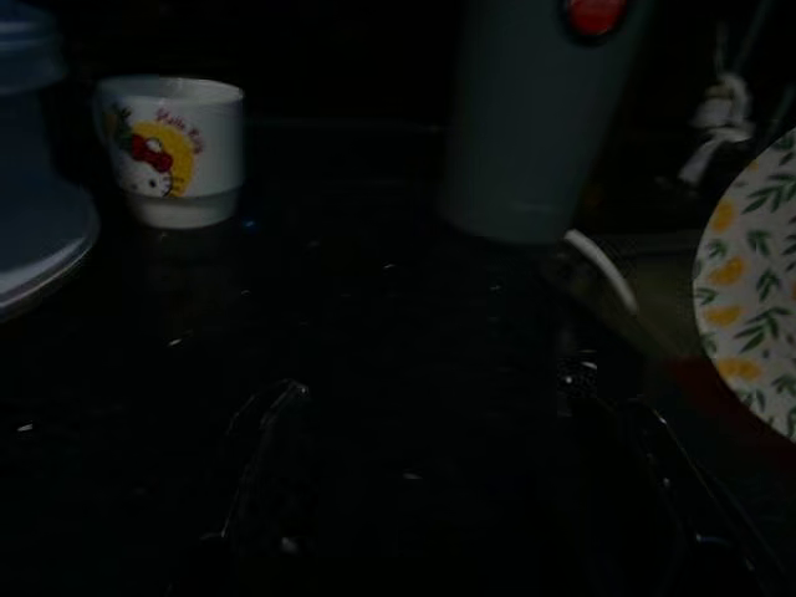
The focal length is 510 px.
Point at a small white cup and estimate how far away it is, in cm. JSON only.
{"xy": [169, 131], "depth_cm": 29.0}
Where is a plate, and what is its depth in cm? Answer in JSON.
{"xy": [744, 264], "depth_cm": 24.9}
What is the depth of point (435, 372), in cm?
23.9
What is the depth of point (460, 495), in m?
0.179
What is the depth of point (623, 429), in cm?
8.4
